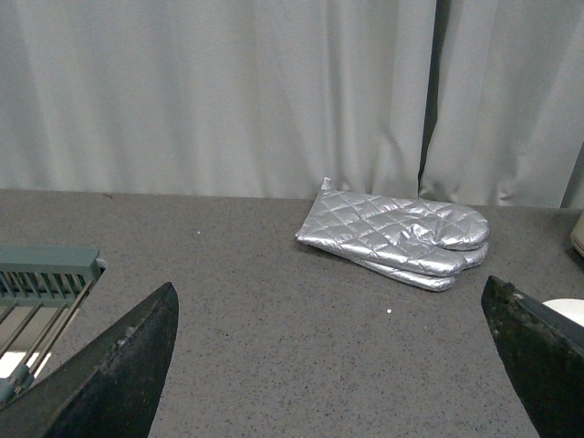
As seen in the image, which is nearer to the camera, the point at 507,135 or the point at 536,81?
the point at 536,81

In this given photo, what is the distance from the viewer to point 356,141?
595 mm

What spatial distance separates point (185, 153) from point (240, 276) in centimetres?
25.7

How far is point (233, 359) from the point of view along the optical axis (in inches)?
14.87

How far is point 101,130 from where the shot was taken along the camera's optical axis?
0.599 metres

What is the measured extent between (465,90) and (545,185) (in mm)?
254

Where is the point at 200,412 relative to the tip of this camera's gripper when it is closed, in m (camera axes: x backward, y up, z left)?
(-0.230, -0.155, 0.094)

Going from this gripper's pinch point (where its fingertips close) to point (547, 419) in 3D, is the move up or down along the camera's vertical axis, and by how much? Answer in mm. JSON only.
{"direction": "down", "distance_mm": 23}

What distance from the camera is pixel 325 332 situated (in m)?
0.412

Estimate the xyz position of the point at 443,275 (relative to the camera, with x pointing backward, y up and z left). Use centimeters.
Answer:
(-46.3, -6.5, -19.4)

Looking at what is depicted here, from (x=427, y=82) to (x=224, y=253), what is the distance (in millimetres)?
386

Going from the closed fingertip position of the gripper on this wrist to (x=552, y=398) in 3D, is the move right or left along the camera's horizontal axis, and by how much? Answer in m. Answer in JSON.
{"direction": "right", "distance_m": 0.044}

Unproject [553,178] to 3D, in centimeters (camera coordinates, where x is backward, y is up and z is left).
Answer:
(-62.9, 8.0, -45.6)

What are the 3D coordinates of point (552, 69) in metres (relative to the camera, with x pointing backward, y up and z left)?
(-0.531, 0.228, -0.384)

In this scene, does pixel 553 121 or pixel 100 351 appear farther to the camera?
pixel 553 121

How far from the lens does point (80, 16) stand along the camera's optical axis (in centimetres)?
50.8

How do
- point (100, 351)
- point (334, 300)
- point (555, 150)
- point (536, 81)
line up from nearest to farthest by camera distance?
point (100, 351) < point (334, 300) < point (536, 81) < point (555, 150)

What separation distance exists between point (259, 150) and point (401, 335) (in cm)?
36.3

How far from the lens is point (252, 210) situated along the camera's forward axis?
62.0 centimetres

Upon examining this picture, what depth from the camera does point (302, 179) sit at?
632 millimetres

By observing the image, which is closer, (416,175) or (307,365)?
(307,365)

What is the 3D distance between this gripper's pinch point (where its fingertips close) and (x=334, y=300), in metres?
0.362

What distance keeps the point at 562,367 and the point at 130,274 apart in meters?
0.495

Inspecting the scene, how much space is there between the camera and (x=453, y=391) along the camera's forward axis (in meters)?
0.357

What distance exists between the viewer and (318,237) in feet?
1.648

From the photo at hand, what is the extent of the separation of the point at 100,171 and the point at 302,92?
38.1 centimetres

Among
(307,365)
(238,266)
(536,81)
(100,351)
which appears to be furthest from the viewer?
(536,81)
